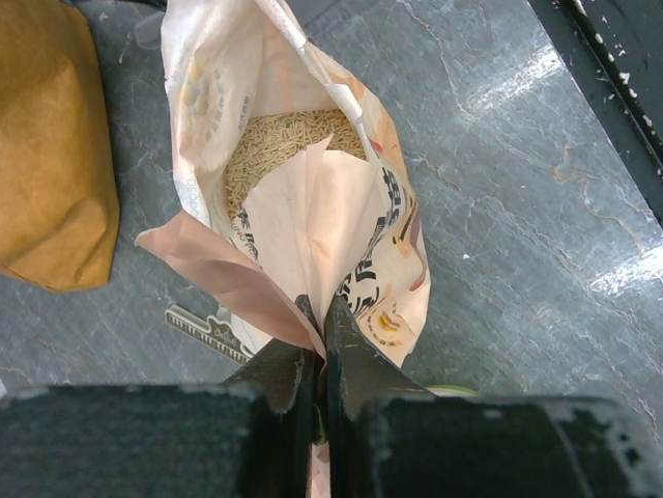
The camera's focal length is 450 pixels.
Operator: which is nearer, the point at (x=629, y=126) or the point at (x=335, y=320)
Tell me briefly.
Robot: The point at (x=335, y=320) is nearer the lens.
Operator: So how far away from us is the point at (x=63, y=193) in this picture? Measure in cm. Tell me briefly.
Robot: Close to 36.2 cm.
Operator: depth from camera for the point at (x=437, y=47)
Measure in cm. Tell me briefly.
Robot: Estimated at 34.1 cm.
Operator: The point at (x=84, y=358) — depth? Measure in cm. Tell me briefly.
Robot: It's 50.6 cm away.
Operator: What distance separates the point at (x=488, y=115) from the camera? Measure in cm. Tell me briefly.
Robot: Roughly 33.5 cm.
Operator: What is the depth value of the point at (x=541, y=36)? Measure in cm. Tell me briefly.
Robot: Close to 31.8 cm.
